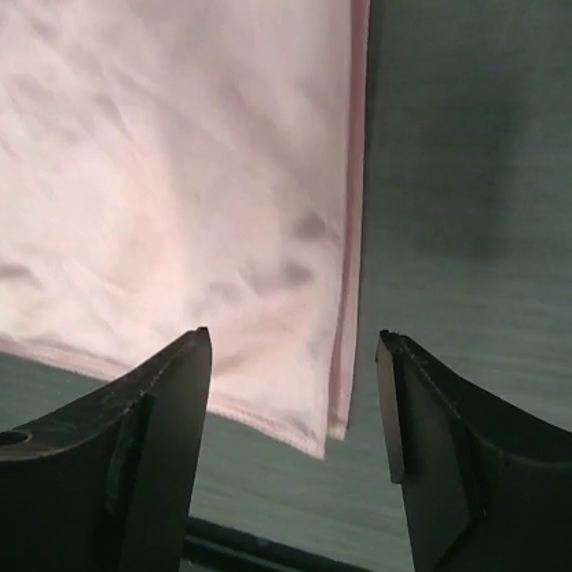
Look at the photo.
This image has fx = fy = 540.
In the gripper's forward direction, the gap from the tips to the cloth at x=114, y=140 measures 8.9 cm.
The side-to-side move that centers the gripper on the cloth is 7.0 cm left.
